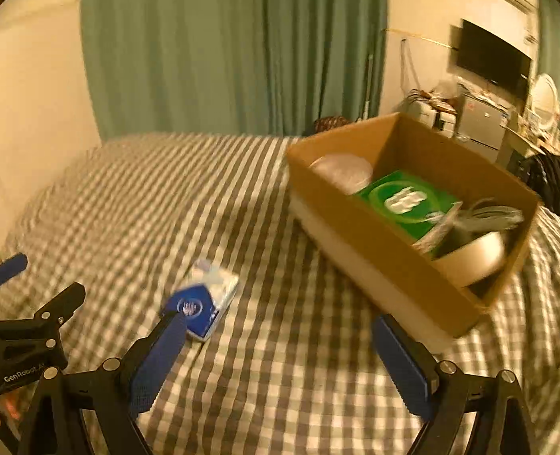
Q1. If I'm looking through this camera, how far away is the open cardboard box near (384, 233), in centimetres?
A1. 14.9 cm

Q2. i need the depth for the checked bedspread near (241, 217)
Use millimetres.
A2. 304 mm

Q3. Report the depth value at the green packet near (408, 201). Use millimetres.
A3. 185 mm

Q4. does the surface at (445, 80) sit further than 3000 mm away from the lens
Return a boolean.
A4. false

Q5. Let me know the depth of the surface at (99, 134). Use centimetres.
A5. 51.9 cm

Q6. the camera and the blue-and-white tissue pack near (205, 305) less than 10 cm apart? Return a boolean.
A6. false

